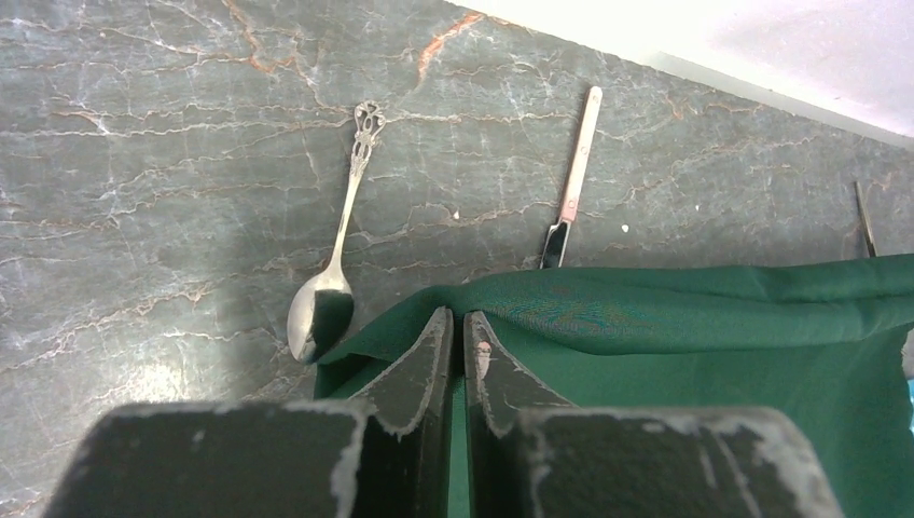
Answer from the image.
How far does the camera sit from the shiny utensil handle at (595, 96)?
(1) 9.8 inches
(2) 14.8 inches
2
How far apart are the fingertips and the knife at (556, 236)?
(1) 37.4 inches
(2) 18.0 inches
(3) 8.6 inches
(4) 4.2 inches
3
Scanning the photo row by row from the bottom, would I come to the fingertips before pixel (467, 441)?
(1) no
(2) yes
1
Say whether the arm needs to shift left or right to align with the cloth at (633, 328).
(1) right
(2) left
1
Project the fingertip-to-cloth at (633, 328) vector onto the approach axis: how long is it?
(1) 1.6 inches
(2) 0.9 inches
1
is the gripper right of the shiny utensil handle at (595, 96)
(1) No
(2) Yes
1
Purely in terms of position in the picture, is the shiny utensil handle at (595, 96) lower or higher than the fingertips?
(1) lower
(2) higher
2
